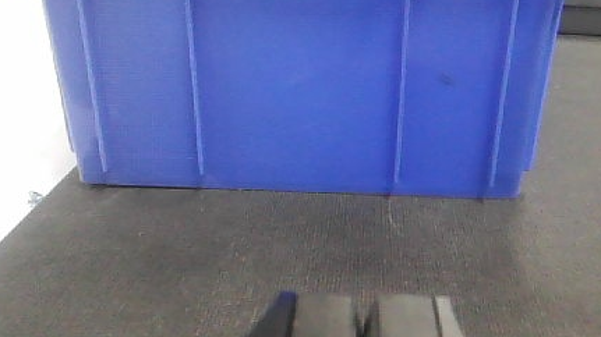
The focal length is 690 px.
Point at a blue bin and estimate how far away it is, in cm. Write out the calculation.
Pixel: (296, 59)
Edge pixels: (50, 37), (553, 54)
Size in pixels = sqrt((553 - 50)^2 + (54 - 37)^2) = 503 px
Real size: about 32.2 cm
Depth = focal length * real size / size in pixels = 690 * 32.2 / 503 = 44.2 cm
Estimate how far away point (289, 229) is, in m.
0.439
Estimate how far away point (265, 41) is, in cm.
43.9
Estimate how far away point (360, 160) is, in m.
0.477
